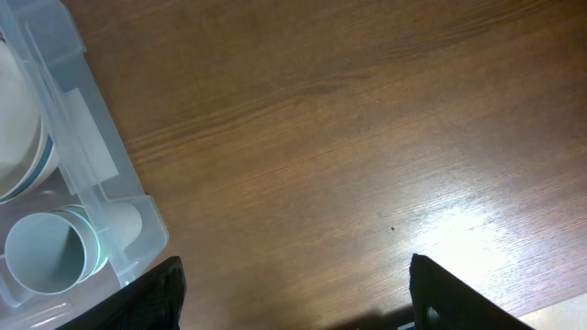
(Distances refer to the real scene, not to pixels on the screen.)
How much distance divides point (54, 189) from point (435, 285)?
477mm

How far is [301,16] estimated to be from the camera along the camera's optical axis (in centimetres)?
38.5

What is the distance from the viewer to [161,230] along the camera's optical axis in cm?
39.3

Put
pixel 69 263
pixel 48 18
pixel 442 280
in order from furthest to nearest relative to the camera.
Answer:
pixel 48 18
pixel 69 263
pixel 442 280

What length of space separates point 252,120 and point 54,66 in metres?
0.268

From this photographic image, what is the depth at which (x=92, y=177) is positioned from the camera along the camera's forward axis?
38.9 centimetres

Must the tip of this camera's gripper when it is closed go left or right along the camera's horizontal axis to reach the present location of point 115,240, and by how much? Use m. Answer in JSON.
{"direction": "left", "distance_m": 0.157}

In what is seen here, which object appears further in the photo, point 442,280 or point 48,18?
point 48,18

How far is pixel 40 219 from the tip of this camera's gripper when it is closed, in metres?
0.296

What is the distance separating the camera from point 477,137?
391 mm

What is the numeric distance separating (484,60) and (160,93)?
1.403ft

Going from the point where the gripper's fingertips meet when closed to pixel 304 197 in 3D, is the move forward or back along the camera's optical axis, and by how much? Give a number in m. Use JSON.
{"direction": "forward", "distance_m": 0.301}

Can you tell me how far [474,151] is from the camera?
39.2 centimetres

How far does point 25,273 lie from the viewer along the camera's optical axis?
276 mm

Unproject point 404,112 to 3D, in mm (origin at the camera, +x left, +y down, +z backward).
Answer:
(-150, -68, -390)

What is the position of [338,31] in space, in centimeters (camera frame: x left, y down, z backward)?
(-6.2, -17.3, -38.6)

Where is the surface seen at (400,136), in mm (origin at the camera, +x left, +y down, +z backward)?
(-144, -37, -392)

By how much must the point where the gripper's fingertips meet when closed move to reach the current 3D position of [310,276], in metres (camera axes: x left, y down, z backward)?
(-0.027, 0.117, -0.307)

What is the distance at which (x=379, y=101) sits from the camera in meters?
0.390

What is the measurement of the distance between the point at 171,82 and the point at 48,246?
22.8 centimetres

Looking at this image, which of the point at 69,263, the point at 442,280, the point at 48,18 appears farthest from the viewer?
the point at 48,18

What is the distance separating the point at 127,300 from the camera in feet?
0.225

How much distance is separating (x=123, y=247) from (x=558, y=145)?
53.2cm

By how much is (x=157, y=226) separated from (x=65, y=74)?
0.233 m

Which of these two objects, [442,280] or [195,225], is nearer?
[442,280]

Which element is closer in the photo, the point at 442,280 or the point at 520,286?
the point at 442,280

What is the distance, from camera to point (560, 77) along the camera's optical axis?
0.387 m
